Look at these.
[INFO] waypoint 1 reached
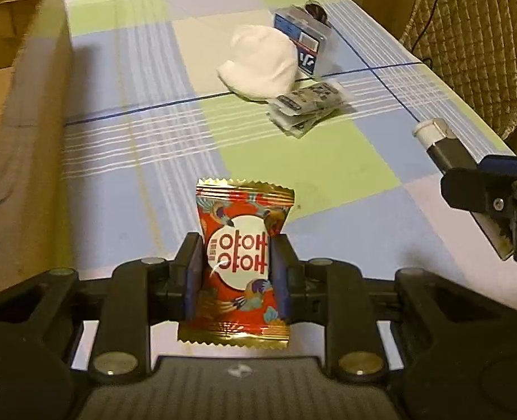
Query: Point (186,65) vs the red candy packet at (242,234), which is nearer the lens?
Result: Pretty sure it's the red candy packet at (242,234).
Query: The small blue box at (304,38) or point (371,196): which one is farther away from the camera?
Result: I'd go with the small blue box at (304,38).
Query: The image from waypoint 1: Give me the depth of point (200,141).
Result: Depth: 39.1 cm.
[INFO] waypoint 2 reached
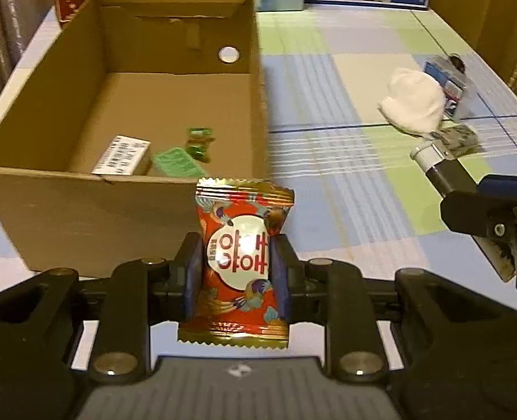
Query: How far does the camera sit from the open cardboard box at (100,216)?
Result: About 27.7 cm from the camera.
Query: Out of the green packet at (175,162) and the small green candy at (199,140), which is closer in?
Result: The green packet, I think.
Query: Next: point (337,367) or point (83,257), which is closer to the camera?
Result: Point (337,367) is nearer the lens.
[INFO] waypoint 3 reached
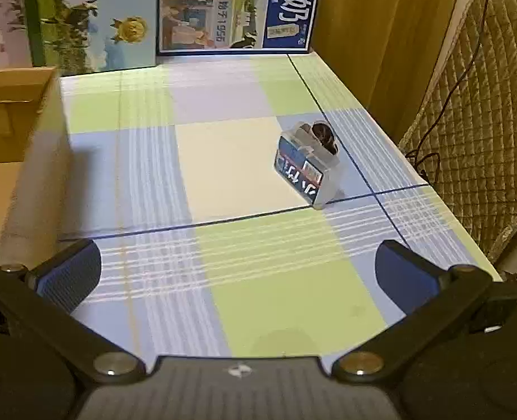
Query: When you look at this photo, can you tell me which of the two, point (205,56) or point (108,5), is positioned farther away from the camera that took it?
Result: Point (205,56) lies farther out.
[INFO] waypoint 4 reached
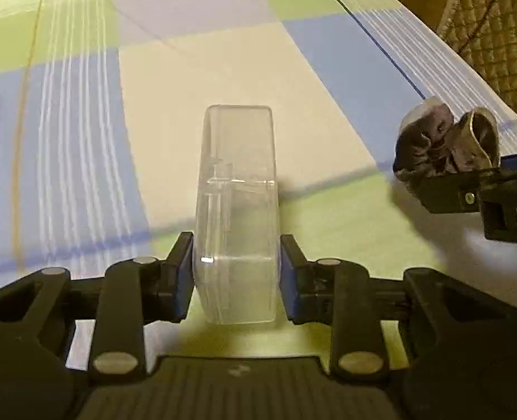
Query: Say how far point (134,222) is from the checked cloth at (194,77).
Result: About 12.6 cm, straight-line.
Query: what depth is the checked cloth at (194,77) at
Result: About 29.1 cm from the camera.
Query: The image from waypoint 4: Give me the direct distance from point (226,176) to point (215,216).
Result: About 1.6 cm apart.
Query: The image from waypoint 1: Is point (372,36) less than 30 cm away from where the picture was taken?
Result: no
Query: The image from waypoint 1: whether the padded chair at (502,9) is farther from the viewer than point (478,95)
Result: no
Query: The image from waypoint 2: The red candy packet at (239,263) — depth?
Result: 14.0 cm from the camera.
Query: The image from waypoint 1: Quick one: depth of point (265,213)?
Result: Point (265,213) sits about 14.7 cm away.
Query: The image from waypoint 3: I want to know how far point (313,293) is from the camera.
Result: Point (313,293) sits about 39.8 cm away.
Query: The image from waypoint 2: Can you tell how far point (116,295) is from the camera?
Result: About 8.7 cm from the camera.
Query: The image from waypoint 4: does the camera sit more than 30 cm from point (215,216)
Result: no
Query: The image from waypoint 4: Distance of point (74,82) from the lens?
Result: 27.7 cm.
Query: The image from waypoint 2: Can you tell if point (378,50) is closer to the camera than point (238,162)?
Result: no
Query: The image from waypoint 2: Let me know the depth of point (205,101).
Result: Looks like 51.8 cm.
